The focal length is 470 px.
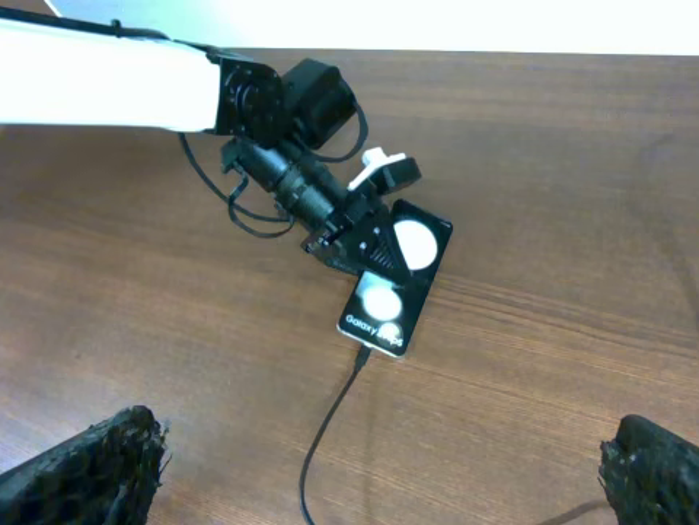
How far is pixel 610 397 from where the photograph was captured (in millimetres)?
382

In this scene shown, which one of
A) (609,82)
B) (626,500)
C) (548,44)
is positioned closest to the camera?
(626,500)

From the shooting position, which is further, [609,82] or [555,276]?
[609,82]

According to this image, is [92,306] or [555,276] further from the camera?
[92,306]

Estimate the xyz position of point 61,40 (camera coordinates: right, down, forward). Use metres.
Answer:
(-0.173, -0.135, 0.299)

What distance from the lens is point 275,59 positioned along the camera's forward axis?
0.812m

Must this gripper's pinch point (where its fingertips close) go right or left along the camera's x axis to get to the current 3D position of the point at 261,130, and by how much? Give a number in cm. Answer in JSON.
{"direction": "left", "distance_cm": 7.8}

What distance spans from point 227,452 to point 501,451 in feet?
0.821

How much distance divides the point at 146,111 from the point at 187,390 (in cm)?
28.8

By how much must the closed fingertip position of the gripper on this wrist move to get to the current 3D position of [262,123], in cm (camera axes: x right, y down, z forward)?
(-7.6, -14.6, 29.0)

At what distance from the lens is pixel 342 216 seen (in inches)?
16.32

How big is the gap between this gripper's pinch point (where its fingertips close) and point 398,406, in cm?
35.1

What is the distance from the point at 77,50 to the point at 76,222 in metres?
0.472

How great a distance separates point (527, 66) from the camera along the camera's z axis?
641 mm

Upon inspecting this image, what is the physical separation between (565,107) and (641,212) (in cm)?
18.5

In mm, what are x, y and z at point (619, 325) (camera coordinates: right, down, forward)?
(247, 58, 412)

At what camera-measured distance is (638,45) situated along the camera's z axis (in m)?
0.586

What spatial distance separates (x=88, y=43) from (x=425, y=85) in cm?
47.3

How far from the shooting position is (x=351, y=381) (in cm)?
45.5

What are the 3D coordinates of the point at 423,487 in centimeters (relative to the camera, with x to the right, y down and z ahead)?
(6.1, 18.6, 38.6)

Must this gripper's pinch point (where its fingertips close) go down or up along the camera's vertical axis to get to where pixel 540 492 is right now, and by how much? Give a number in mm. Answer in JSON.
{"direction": "down", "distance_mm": 146}

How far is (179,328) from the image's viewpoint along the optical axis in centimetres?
55.0

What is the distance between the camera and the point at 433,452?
1.309ft

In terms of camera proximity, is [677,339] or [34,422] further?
[34,422]

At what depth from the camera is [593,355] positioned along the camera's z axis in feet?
1.327

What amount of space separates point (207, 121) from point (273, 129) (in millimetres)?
52

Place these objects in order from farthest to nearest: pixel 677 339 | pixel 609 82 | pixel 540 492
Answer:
pixel 609 82 > pixel 677 339 > pixel 540 492
